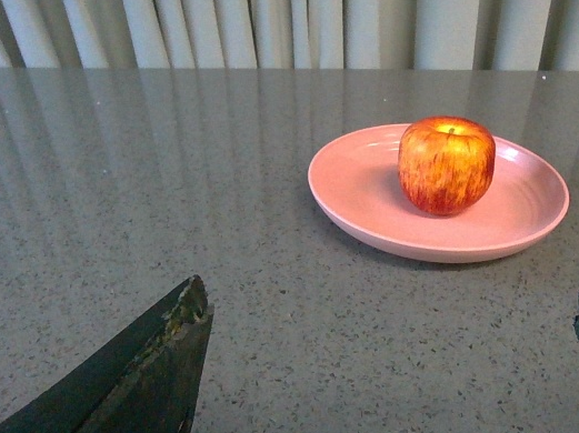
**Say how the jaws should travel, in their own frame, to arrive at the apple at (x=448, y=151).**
2.3 inches right, 2.2 inches down, 7.4 inches forward

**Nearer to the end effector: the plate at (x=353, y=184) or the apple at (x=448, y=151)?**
the apple

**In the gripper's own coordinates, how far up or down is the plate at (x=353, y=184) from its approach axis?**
4.4 inches down

